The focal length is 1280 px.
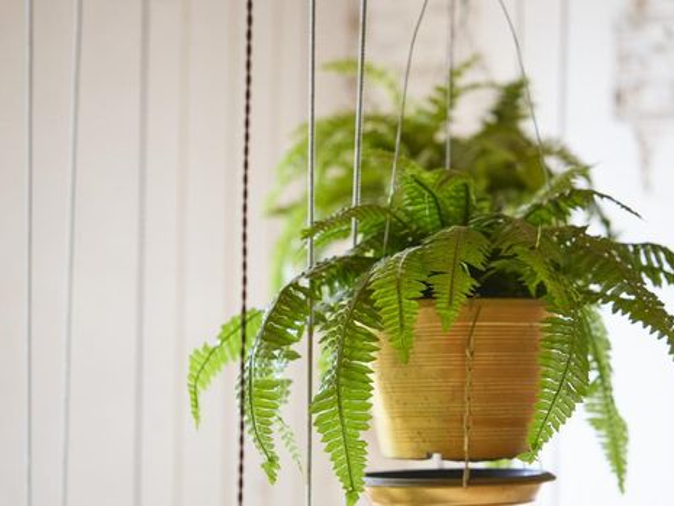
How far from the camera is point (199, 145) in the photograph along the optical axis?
10.8 feet

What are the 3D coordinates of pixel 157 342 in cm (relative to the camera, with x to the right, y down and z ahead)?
(-45, 22, 317)

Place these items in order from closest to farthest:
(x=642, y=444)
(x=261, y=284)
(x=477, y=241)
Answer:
(x=477, y=241), (x=642, y=444), (x=261, y=284)

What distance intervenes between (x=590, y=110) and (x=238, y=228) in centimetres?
95

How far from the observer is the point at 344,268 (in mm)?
1488

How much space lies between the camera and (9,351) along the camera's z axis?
2824 mm

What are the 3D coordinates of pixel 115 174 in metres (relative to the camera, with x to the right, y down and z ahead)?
(-0.54, -0.19, 3.11)

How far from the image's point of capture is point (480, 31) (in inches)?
139

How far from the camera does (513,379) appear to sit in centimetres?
149

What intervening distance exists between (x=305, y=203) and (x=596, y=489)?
1095 millimetres

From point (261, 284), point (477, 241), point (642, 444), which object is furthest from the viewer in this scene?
point (261, 284)

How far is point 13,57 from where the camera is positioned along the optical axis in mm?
2888

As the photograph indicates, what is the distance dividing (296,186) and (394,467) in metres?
0.82

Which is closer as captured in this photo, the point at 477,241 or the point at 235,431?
the point at 477,241

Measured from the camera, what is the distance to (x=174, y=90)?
10.7 feet

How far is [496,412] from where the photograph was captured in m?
1.48

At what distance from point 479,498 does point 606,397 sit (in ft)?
1.19

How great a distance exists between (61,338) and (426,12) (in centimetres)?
144

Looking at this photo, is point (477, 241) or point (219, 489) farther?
point (219, 489)

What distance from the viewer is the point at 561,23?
3207 millimetres

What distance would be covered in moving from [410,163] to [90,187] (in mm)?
1608

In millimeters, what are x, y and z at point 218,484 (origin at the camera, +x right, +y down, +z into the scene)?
(-302, 589, 3246)
